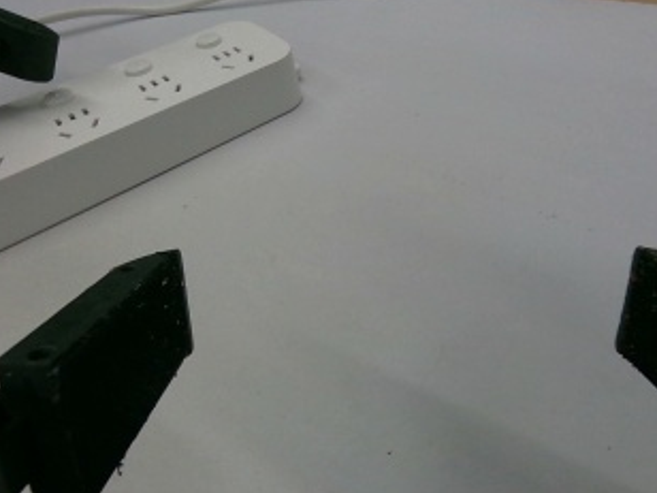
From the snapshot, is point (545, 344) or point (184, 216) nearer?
point (545, 344)

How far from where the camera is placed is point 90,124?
0.705ft

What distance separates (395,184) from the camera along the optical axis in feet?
0.678

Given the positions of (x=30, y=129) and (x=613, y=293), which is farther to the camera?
(x=30, y=129)

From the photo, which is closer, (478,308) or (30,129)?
(478,308)

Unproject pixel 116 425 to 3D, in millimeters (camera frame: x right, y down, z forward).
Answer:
(-31, 26, 70)

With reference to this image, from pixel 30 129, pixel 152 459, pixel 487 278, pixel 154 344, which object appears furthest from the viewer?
pixel 30 129

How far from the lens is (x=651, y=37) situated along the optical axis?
0.876 feet

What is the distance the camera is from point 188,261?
191 millimetres

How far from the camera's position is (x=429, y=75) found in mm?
267

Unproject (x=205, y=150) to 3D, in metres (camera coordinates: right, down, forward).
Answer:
(-0.062, -0.049, 0.239)

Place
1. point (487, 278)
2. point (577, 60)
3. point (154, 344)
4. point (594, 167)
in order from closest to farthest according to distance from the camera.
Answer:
point (154, 344), point (487, 278), point (594, 167), point (577, 60)

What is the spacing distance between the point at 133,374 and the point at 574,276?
0.147 metres

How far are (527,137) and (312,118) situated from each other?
11.1cm

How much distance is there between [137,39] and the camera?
352 mm

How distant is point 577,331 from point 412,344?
5.4 cm

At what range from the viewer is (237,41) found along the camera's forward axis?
256 mm

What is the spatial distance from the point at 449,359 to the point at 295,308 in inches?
2.23

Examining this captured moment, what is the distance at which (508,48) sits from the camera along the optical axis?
0.278 meters

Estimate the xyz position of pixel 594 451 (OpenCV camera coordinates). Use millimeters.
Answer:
(73, 56, 121)

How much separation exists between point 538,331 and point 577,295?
0.021 metres

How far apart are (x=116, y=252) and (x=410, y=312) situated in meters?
0.126

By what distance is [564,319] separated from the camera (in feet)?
0.491
